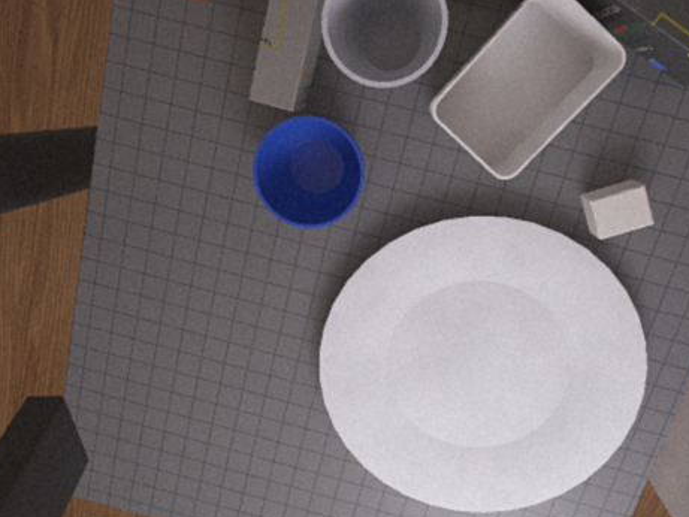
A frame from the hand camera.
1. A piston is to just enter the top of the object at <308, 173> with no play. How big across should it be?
7.6cm
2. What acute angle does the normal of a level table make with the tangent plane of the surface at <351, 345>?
80°
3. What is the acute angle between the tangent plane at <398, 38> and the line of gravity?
90°
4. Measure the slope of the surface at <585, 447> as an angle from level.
10°
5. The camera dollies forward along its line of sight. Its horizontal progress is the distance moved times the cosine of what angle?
73°
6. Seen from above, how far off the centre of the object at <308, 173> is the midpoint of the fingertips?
7.7cm
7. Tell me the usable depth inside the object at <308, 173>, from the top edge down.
4.1cm
